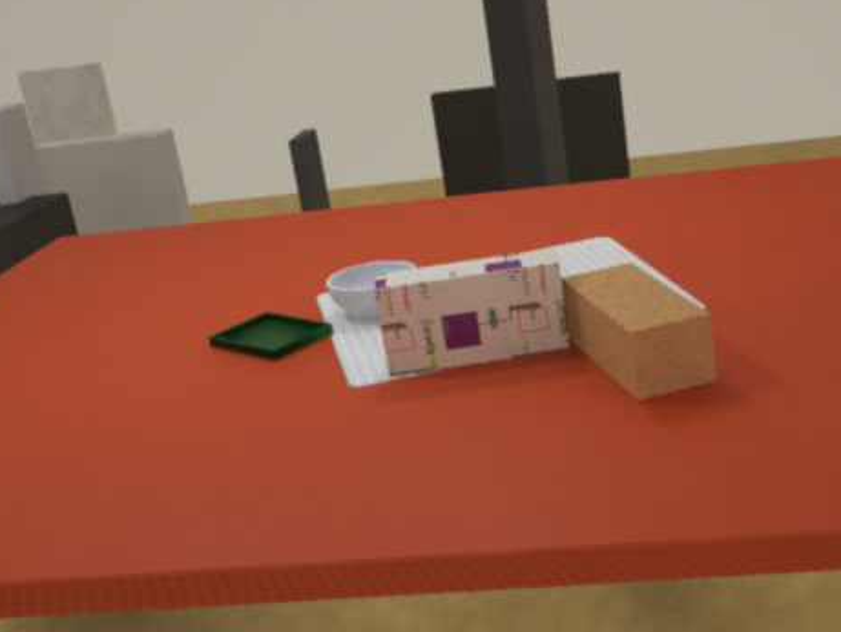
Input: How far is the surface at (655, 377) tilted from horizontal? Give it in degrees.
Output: 90
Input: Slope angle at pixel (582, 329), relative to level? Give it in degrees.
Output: 90
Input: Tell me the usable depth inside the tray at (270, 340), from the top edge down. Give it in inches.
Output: 0.3
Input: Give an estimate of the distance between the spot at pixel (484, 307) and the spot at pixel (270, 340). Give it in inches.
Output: 10.1
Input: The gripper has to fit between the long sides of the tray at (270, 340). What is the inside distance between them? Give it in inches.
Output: 2.7
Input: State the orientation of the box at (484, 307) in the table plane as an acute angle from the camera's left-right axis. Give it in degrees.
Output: 1
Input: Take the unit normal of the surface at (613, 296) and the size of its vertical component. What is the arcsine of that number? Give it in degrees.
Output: 90
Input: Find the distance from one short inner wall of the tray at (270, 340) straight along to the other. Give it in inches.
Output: 3.8
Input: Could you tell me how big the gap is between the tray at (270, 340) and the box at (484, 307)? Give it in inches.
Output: 4.2
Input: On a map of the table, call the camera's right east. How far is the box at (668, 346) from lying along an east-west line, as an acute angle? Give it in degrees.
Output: 77
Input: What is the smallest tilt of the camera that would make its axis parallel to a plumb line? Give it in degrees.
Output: 71
